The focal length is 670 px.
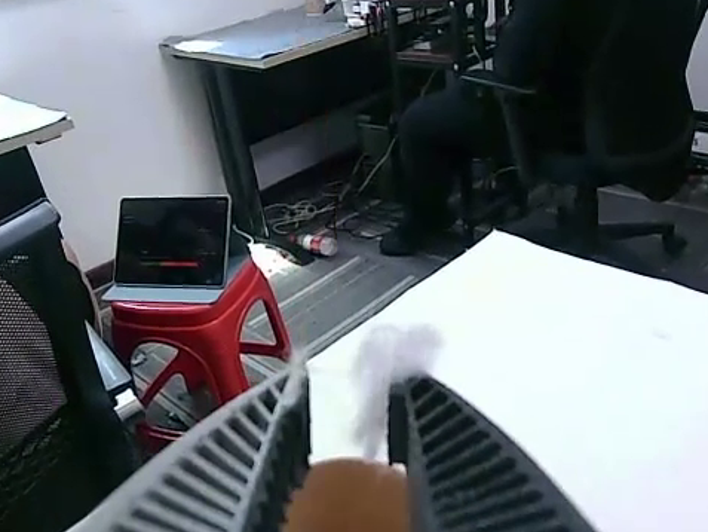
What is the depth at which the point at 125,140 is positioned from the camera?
209.0 cm

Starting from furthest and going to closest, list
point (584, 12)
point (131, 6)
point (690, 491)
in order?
point (131, 6), point (584, 12), point (690, 491)

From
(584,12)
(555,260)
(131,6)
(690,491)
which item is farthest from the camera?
(131,6)

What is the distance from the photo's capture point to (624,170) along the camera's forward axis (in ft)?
5.213

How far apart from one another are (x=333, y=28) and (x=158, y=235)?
3.440 ft

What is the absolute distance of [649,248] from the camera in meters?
1.880

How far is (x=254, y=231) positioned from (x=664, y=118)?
128.6 cm

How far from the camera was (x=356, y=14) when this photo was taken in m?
2.075

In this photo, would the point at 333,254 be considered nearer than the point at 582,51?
No

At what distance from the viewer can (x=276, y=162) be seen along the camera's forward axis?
2343 millimetres

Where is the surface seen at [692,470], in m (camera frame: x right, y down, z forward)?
(0.240, 0.145, 0.491)

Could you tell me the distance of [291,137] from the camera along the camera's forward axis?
235.1 centimetres

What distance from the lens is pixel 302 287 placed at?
198.1 cm

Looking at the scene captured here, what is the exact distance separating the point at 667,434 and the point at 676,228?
63.24 inches

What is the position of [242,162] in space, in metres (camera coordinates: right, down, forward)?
(-0.366, -0.340, 2.192)

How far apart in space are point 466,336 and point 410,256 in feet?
4.710

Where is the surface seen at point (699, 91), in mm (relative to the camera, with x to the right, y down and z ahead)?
(1157, -585, 2274)

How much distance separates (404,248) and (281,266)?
38.5 cm

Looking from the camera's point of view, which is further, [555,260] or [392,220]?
[392,220]

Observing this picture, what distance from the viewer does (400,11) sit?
1.992 m

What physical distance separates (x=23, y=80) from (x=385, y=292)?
1.170 meters

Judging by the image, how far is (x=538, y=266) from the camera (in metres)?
0.690

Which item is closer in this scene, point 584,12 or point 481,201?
point 584,12
